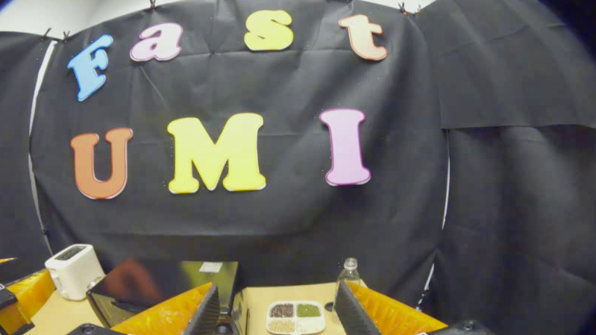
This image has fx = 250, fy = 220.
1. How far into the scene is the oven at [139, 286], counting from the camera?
0.371 m
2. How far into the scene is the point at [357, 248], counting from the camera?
0.792 m
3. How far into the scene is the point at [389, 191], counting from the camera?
0.807 m
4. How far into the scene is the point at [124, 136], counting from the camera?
0.716 m
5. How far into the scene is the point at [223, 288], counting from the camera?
0.404 m
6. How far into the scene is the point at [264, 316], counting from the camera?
0.531 m
